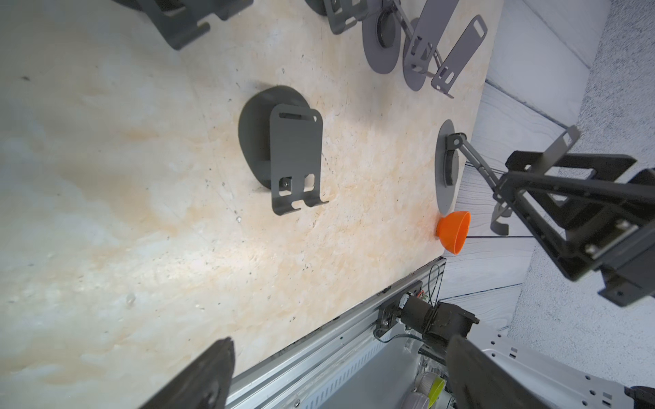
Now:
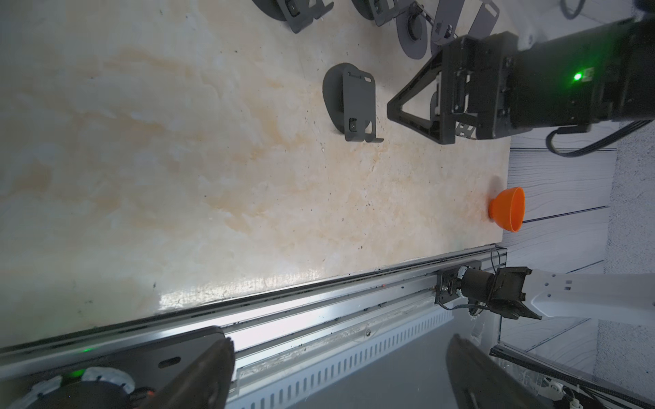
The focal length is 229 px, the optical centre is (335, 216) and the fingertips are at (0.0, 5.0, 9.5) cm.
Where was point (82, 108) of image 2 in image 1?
out of view
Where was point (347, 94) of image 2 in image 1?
[277, 142]
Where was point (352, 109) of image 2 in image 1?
[284, 164]
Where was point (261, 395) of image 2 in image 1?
out of view
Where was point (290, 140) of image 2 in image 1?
[177, 220]
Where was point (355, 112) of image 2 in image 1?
[289, 169]
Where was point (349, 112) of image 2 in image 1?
[280, 169]
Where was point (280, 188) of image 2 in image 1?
[161, 293]
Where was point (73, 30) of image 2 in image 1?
out of view
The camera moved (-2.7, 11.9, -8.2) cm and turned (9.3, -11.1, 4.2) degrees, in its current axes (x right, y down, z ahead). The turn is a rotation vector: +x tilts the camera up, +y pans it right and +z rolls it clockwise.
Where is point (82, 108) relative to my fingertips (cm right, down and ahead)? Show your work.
Same point in image 1: out of view, so can't triangulate
Depth by eye ~ 16.3 cm
Right of the camera ~ -18.0 cm
Down from the camera ~ -7.3 cm
Offset = (right, down, depth) - fingertips = (-18.0, -7.3, 16.3) - (0.0, 5.0, 9.5) = (-18.0, -12.3, 6.8) cm
Between the fingers? no
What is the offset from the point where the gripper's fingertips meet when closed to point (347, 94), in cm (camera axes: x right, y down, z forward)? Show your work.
Same point in image 1: (277, 142)
Lens distortion: small
Without the rotation = (277, 142) rotated by (-9.3, 11.1, -4.2) degrees = (320, 186)
Parallax in y = 186 - 94 = 92 px
Pixels from centre = 186 - 216 = -30 px
Depth = (focal length * move down - pixels from centre * move ahead) / parallax = (229 * 11.9 - (-30) * (-8.2)) / 92 = (2725.1 - 246) / 92 = 2479.1 / 92 = 26.9 cm
Right of the camera ~ 1.5 cm
Down from the camera ~ -13.5 cm
Offset = (right, down, depth) - fingertips = (1.5, -13.5, 26.9) - (0.0, 5.0, 9.5) = (1.5, -18.5, 17.4) cm
Between the fingers? no
